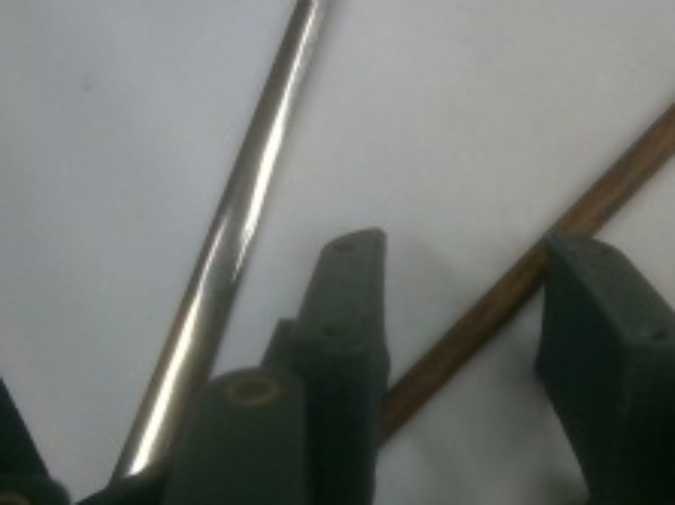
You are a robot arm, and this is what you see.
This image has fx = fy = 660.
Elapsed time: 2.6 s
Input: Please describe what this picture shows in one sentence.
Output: The picture shows the dark jaws of a gripper near a thin brown stick, with a shiny silver rod-like object lying to the left on a pale surface.
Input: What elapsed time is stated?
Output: The stated elapsed time is 2.6 s.
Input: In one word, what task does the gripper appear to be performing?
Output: Grasping
Input: From the camera's point of view, is the spot near 249,179 more than 5 centimetres away?
Output: yes
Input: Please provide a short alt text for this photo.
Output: A dark gripper is positioned over a brown wooden stick beside a shiny metal rod on a white surface.
Input: Is the separation between the brown chopstick near 673,134 and the camera under 20 centimetres?
Output: yes
